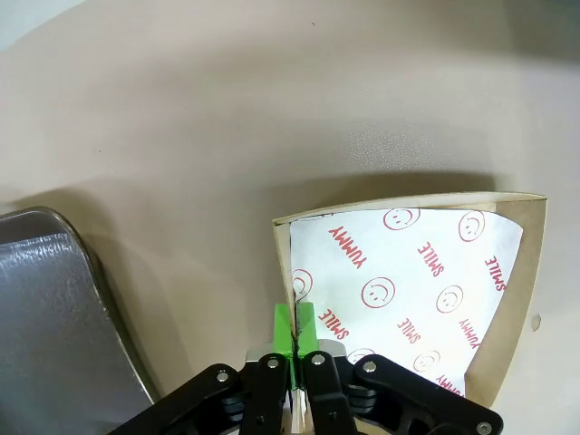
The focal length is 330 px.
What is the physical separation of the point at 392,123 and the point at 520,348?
18.4 cm

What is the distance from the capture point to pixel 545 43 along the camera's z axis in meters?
0.126

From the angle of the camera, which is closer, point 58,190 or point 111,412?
point 58,190

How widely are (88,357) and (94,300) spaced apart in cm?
5.0

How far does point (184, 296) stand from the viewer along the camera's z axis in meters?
0.167

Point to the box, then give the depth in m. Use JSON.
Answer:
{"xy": [408, 290], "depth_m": 0.156}

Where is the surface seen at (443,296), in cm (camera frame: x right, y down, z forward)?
(8.1, 3.9, 15.7)

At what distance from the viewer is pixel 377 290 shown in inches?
6.12

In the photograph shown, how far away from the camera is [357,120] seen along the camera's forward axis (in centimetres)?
14.2

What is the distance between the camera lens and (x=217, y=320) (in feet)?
0.560

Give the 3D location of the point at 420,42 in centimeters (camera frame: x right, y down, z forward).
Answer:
(6.2, -8.5, 13.1)

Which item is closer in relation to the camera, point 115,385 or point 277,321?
point 277,321

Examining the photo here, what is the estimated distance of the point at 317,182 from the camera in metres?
0.150

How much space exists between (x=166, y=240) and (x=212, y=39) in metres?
0.100

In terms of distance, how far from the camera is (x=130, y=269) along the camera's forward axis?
16.3cm

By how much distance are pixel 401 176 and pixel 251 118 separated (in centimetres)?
7.5

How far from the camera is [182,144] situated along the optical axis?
0.145m

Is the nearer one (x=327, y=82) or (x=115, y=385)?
(x=327, y=82)
